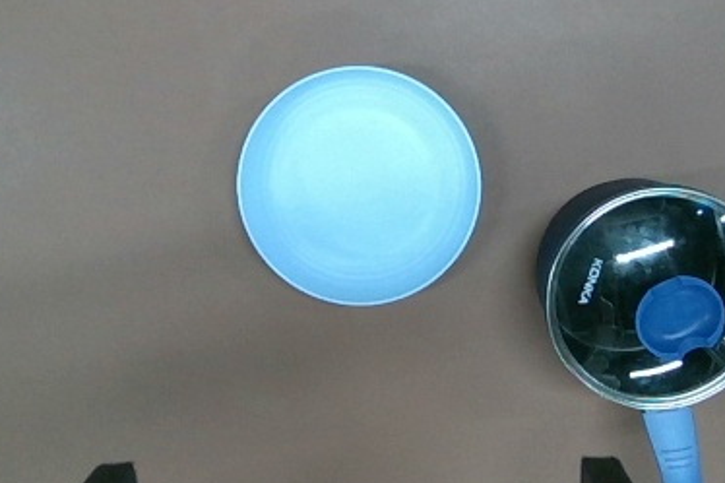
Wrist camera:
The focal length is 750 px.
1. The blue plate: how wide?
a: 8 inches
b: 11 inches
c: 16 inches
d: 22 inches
a
